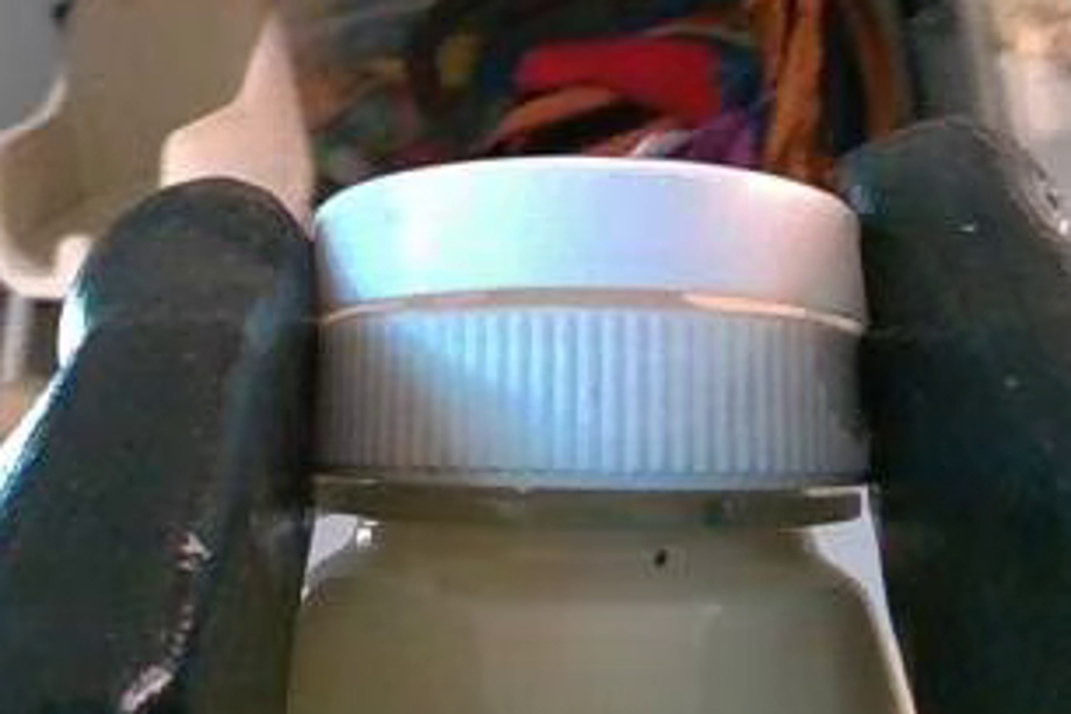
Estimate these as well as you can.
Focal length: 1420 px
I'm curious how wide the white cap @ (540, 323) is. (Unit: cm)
1.9 centimetres

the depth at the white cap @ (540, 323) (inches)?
3.2 inches

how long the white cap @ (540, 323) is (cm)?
3.4 centimetres

